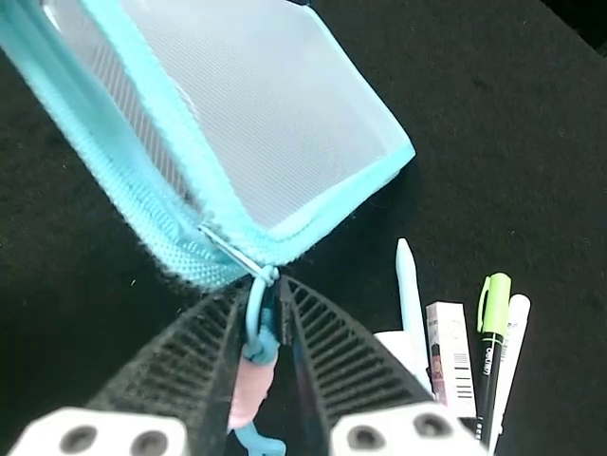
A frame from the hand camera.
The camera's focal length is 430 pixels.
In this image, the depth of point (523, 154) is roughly 0.310 meters.
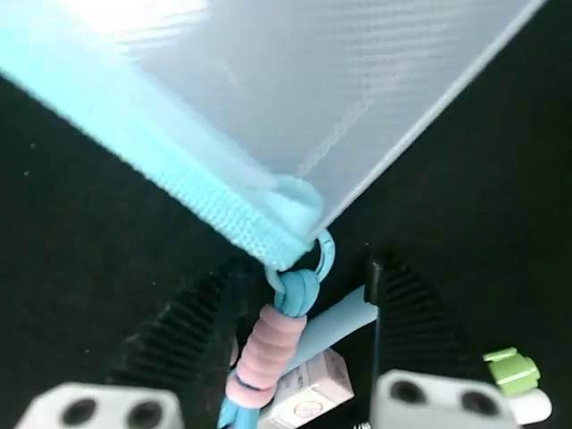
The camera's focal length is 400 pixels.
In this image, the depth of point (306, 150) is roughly 0.114 meters.
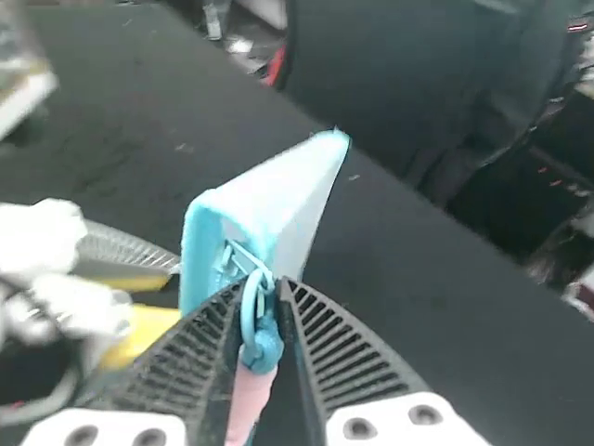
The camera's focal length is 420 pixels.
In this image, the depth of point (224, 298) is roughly 0.113 meters.
